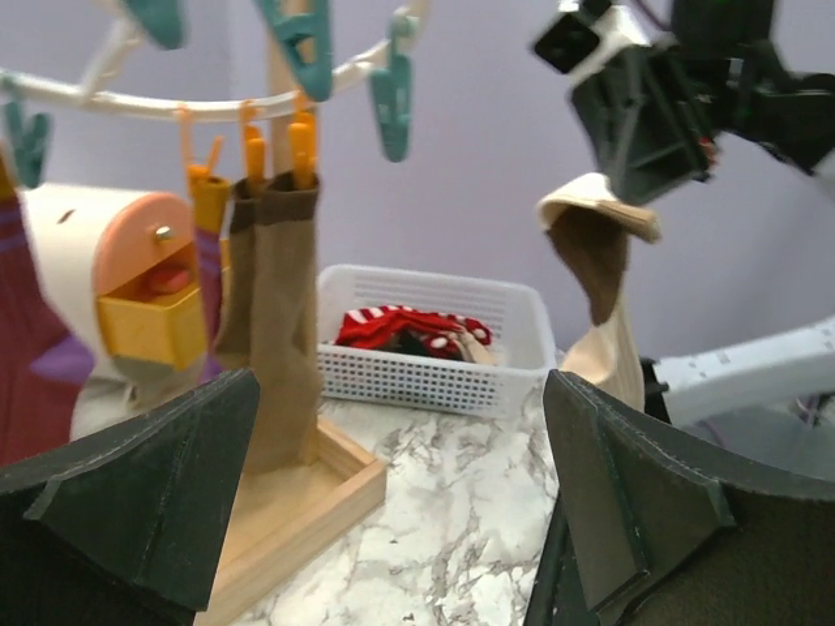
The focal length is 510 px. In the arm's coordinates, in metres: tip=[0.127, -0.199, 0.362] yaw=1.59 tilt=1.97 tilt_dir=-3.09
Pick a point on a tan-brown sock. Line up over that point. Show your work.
Tan-brown sock: at (285, 371)
Going straight down, the gripper lands: below the picture
Error right in the picture: about -0.101 m
Error up in the picture: about 0.266 m
Picture right, in the arm's axes = (cos(yaw), sin(yaw)) = (cos(1.59), sin(1.59)) = (-0.019, 1.000)
Picture up, in the arm's axes = (-sin(yaw), cos(yaw)) = (-1.000, -0.019)
Move = error right * picture right + error up * picture up = -0.101 * (-0.019, 1.000) + 0.266 * (-1.000, -0.019) = (-0.264, -0.106) m
Goal = tip + move = (0.127, -0.199) + (-0.264, -0.106) = (-0.137, -0.305) m
Distance to move = sqrt((-0.264)^2 + (-0.106)^2) = 0.284 m
Lined up to begin with (within 0.02 m)? 0.284 >= 0.02, so no
